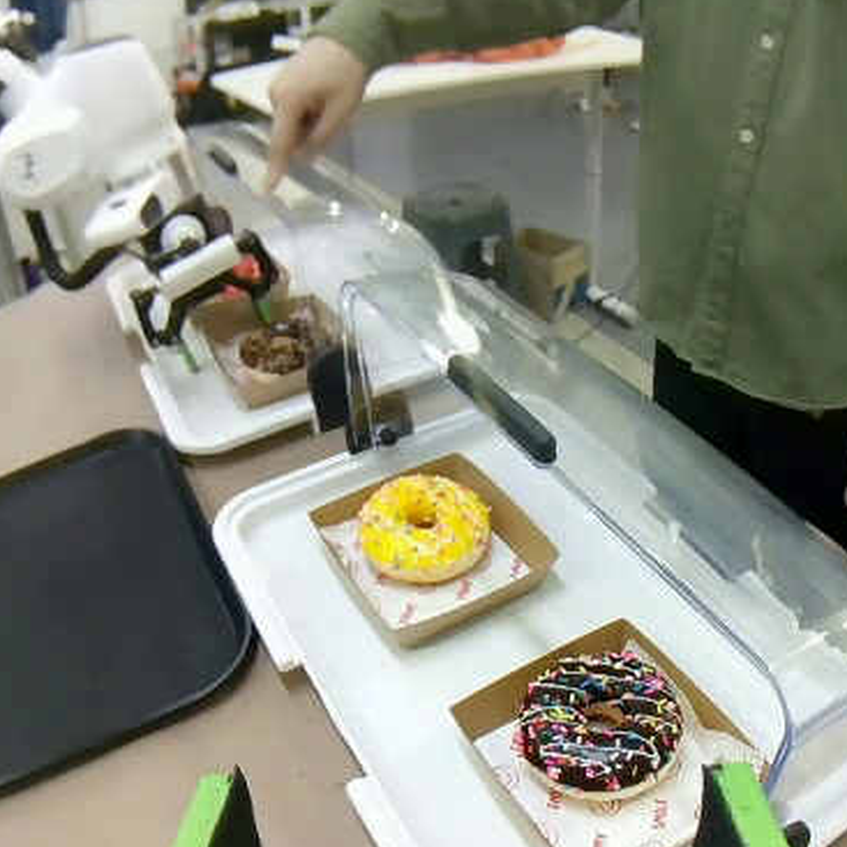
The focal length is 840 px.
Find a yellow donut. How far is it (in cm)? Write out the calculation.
Location: (423, 527)
Opposite edges: (361, 529), (488, 529)
Apparent span = 488 - 361 = 127 px
True span: about 8.9 cm
Distance = focal length * true span / apparent span = 840 * 8.9 / 127 = 58.9 cm
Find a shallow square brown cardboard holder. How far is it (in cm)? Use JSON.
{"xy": [520, 534], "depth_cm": 59.2}
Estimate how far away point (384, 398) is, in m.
0.655
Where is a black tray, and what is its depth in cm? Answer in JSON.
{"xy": [79, 615], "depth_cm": 56.6}
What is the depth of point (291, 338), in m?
0.796
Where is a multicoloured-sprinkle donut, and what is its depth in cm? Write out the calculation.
Location: (603, 714)
Opposite edges: (518, 724), (681, 724)
Apparent span = 681 - 518 = 163 px
True span: about 9.2 cm
Distance = focal length * true span / apparent span = 840 * 9.2 / 163 = 47.4 cm
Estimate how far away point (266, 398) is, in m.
0.740
